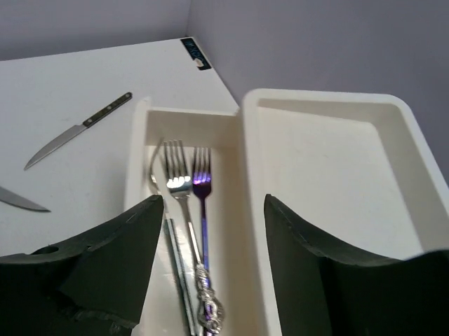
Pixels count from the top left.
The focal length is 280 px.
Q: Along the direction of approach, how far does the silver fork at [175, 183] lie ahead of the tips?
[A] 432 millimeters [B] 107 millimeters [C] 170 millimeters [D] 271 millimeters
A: B
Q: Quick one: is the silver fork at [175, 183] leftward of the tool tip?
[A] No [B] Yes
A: B
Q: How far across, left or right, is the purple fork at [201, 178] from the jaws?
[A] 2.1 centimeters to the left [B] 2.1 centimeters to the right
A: A
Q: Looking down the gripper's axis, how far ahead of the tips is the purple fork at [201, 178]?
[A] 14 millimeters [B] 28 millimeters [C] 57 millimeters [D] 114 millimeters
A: D
